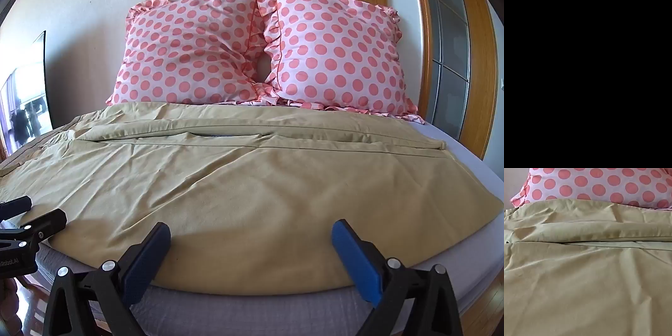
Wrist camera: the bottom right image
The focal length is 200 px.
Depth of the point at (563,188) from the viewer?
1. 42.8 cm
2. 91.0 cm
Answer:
1. 42.8 cm
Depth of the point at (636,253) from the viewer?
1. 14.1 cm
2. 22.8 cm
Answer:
2. 22.8 cm
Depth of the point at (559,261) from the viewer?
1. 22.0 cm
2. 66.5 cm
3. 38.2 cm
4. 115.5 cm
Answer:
1. 22.0 cm
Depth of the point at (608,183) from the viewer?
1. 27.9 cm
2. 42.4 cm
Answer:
2. 42.4 cm
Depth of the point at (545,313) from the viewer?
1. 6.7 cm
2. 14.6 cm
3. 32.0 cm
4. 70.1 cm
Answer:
2. 14.6 cm
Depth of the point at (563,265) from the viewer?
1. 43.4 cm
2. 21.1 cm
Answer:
2. 21.1 cm
